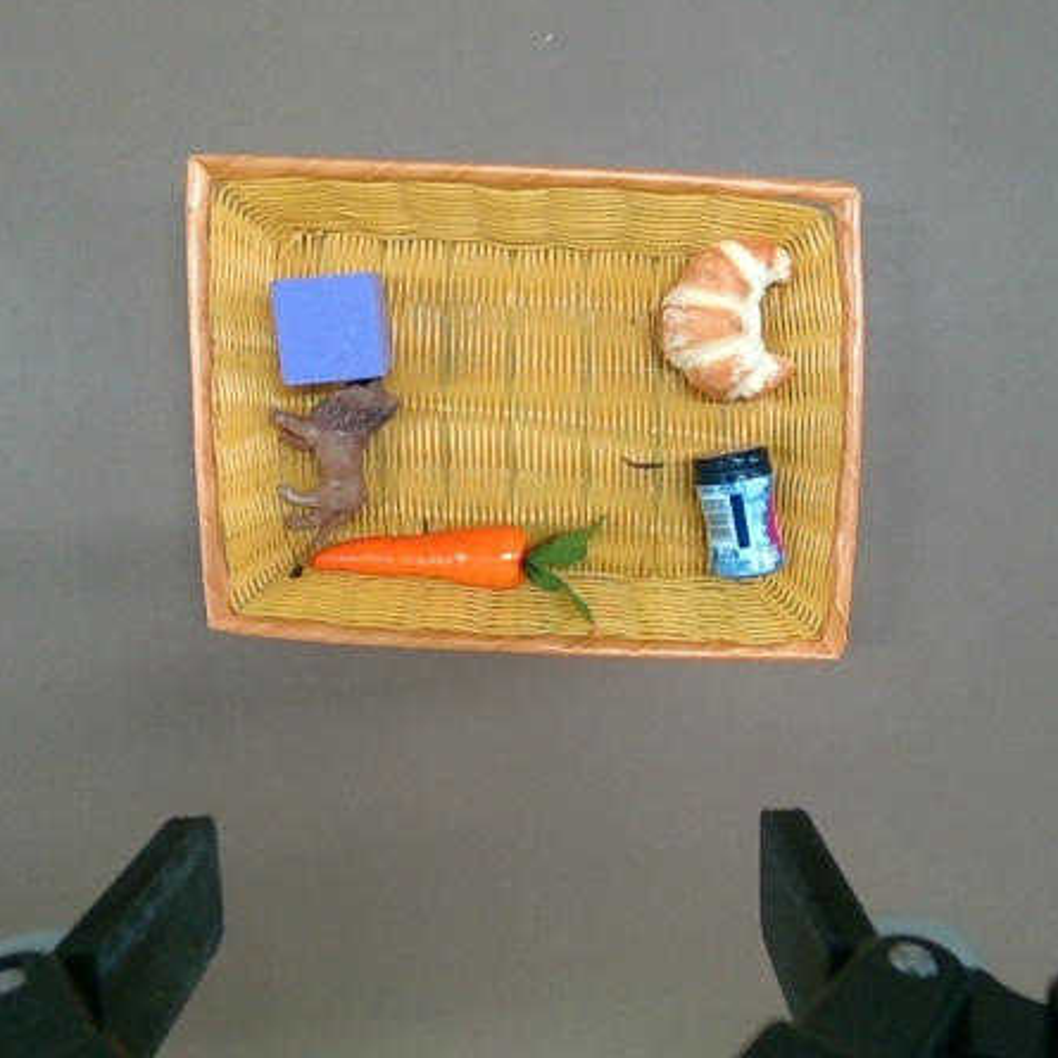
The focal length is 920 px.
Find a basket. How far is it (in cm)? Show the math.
Location: (526, 274)
Edge pixels: (194, 396), (859, 422)
Apparent size = √((859 − 194)² + (422 − 396)²) = 666 px
Physical size ≈ 39.4 cm
Distance from the camera = focal length × physical size ÷ apparent size = 920 × 39.4 ÷ 666 = 54.4 cm
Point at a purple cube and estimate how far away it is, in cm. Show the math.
Location: (329, 319)
Edge pixels: (277, 333), (386, 322)
Apparent size = √((386 − 277)² + (333 − 322)²) = 110 px
Physical size ≈ 6.3 cm
Distance from the camera = focal length × physical size ÷ apparent size = 920 × 6.3 ÷ 110 = 52.7 cm
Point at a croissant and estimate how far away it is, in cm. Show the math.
Location: (709, 315)
Edge pixels: (723, 241), (730, 400)
Apparent size = √((730 − 723)² + (400 − 241)²) = 159 px
Physical size ≈ 9.6 cm
Distance from the camera = focal length × physical size ÷ apparent size = 920 × 9.6 ÷ 159 = 55.5 cm
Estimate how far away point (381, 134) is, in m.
0.592
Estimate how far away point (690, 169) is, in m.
0.594
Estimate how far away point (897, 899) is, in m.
0.640
